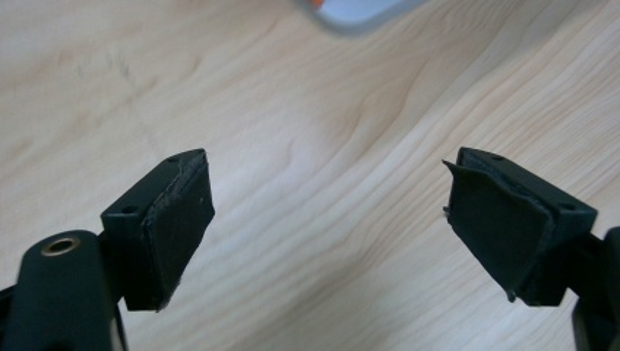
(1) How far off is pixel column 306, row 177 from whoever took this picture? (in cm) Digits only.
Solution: 18.1
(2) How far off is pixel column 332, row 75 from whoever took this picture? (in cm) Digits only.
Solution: 21.3
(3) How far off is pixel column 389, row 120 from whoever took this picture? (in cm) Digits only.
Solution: 19.6
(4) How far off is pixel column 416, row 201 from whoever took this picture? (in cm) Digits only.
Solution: 17.3
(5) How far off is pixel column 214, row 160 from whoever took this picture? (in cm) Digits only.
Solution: 18.8
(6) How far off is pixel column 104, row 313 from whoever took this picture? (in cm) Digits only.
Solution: 5.3
